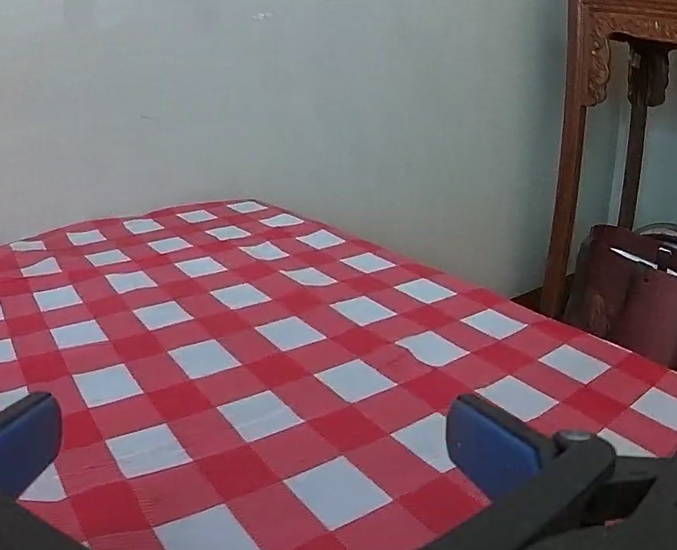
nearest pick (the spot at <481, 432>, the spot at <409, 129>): the spot at <481, 432>
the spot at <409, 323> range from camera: 36.1 cm
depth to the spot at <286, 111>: 64.6 cm
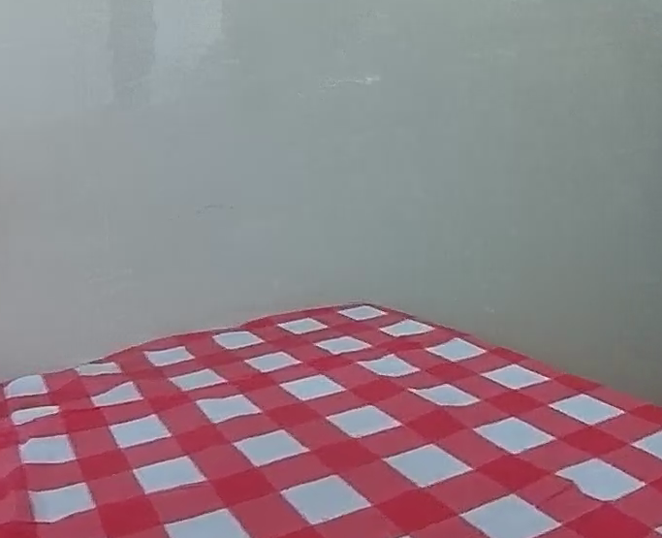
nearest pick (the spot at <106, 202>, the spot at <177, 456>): the spot at <177, 456>
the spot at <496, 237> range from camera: 72.3 cm
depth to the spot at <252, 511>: 30.3 cm
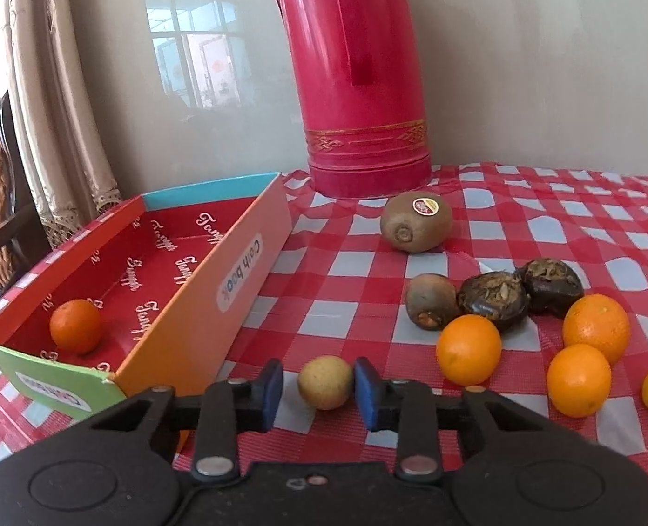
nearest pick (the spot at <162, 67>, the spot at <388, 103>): the spot at <388, 103>
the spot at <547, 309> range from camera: 16.4 cm
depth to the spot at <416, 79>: 33.1 cm
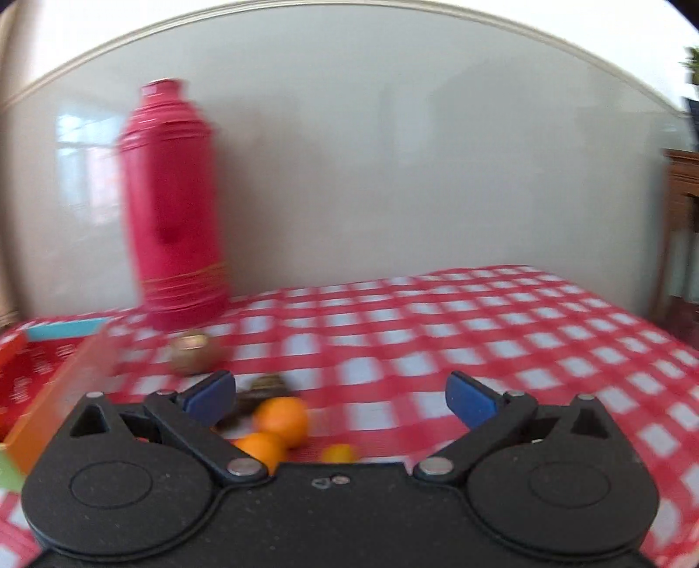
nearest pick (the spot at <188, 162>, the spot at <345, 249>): the spot at <188, 162>
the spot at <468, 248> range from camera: 58.6 cm
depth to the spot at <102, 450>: 5.0 cm
